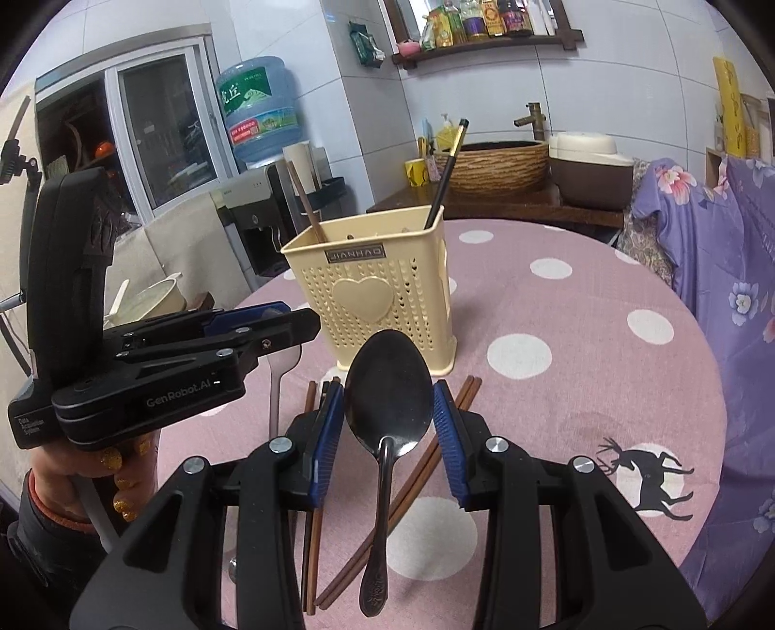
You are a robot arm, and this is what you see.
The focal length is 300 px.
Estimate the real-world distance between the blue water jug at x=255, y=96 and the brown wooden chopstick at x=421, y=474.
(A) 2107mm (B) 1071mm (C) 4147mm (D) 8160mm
B

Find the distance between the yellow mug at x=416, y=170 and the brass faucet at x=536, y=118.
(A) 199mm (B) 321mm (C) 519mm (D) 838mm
C

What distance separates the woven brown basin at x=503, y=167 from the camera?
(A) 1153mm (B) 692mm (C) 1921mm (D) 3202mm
B

